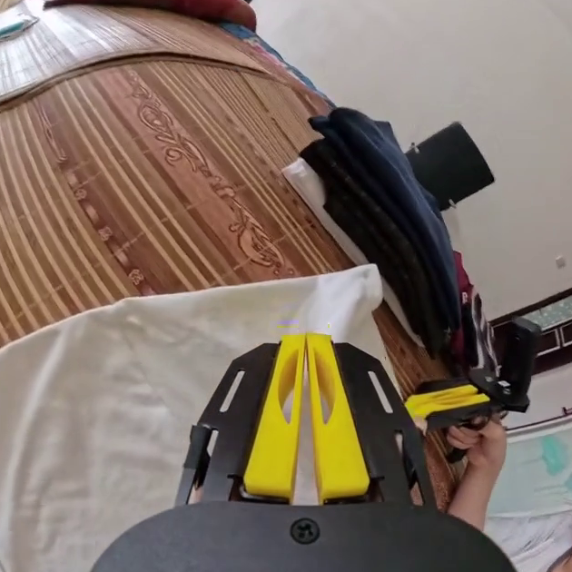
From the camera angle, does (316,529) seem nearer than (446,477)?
Yes

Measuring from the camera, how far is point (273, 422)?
0.074 metres

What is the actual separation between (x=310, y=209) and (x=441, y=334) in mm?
301

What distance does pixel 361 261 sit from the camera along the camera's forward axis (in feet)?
1.228

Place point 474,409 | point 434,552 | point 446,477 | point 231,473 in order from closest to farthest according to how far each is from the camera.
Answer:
1. point 434,552
2. point 231,473
3. point 474,409
4. point 446,477

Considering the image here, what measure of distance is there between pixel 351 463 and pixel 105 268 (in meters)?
0.207

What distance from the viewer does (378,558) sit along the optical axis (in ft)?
0.096

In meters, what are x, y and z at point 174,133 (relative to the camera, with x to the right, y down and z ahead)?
(-0.129, -0.183, 0.264)

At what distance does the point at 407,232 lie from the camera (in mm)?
327

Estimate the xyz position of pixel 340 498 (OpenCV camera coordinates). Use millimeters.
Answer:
(14, 56, 52)

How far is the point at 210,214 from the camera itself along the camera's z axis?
0.825ft

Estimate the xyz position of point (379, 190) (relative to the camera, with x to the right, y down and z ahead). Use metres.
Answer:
(0.120, -0.131, 0.321)

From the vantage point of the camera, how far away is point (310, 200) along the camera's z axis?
36.5cm

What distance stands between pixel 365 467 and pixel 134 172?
285 millimetres

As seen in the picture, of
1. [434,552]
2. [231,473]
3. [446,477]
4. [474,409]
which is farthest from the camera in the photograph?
[446,477]

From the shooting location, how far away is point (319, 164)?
1.101ft

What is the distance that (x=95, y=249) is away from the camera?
175 millimetres

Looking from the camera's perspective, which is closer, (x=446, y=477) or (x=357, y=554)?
(x=357, y=554)

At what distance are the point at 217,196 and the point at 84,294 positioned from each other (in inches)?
6.43

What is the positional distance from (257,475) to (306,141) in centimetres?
53.8

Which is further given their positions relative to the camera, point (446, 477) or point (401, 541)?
point (446, 477)

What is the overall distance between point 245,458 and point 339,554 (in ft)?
0.125

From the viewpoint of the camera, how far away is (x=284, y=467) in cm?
5.9
